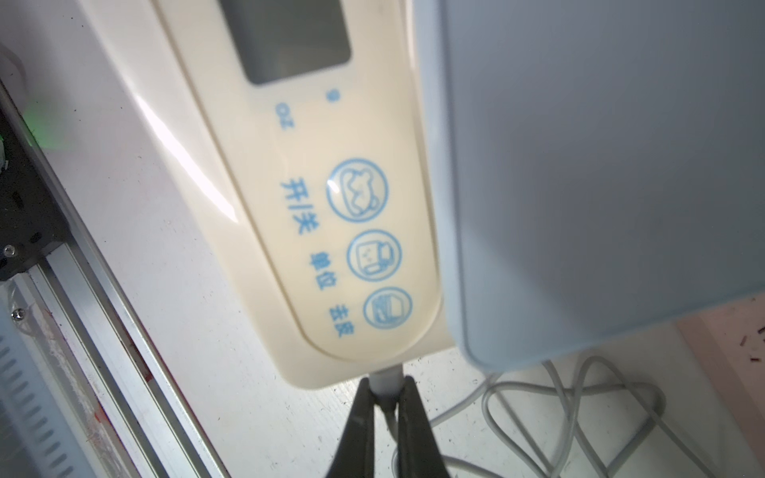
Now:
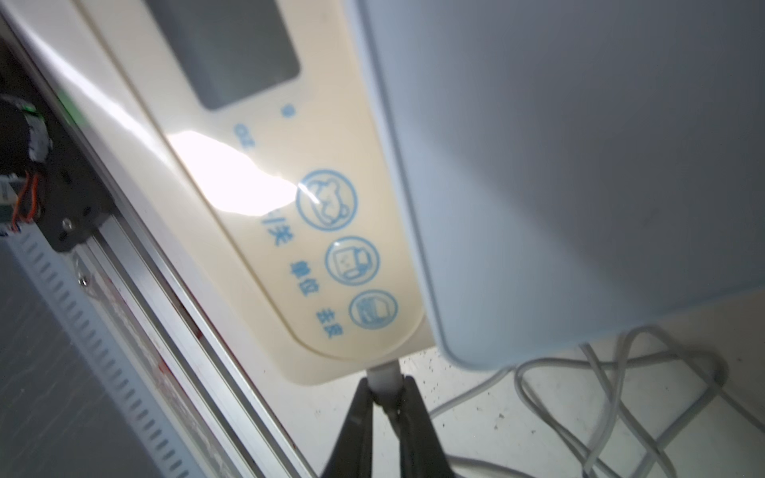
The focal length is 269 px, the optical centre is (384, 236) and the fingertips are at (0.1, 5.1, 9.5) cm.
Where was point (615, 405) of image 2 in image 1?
[572, 427]
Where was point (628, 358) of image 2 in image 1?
[583, 386]
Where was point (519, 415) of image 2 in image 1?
[486, 436]
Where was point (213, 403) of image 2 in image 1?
[155, 455]
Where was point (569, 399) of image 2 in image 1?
[532, 422]
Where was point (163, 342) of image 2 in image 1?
[104, 385]
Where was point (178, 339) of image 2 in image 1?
[123, 381]
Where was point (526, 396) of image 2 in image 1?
[492, 419]
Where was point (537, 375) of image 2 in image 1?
[504, 398]
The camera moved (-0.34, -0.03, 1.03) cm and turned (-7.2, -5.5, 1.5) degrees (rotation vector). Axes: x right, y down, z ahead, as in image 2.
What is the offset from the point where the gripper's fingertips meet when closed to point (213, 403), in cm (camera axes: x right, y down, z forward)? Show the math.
Same point in image 1: (155, 455)
Lens distortion: small
Corrected for the turn = (155, 455) rotated by (7.2, 5.5, -1.5) degrees = (217, 396)
Disparity in y = 396 - 403 = -7 px, too small to triangulate
Depth by eye ~ 24.8 cm
Right of the camera ~ -15.8 cm
Down from the camera ~ 14.4 cm
From the fingertips = (right, down, depth) - fingertips = (-15.8, 14.4, 24.8) - (0.1, 5.1, 9.5) = (-15.9, 9.3, 15.3) cm
Would closing now pinch that exact spot? no
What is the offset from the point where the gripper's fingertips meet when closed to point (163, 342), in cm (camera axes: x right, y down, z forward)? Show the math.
Same point in image 1: (104, 385)
Lens distortion: small
Corrected for the turn = (104, 385) rotated by (7.2, 5.5, -1.5) degrees = (169, 339)
Disparity in x = 169 - 163 = 6 px, too small to triangulate
Depth by eye ~ 25.1 cm
Right of the camera ~ -20.7 cm
Down from the camera ~ 9.3 cm
From the fingertips = (right, down, depth) - fingertips = (-20.7, 9.3, 25.1) - (0.1, 5.1, 9.5) = (-20.8, 4.2, 15.6) cm
Would closing now pinch that exact spot? no
